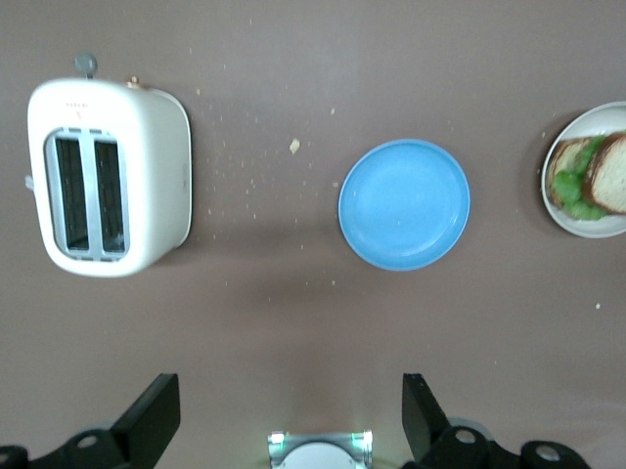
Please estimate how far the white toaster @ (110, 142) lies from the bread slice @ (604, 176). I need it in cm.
62.7
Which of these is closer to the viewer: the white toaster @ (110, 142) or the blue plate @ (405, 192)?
white toaster
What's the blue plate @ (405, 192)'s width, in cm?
19.6
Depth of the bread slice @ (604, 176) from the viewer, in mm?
509
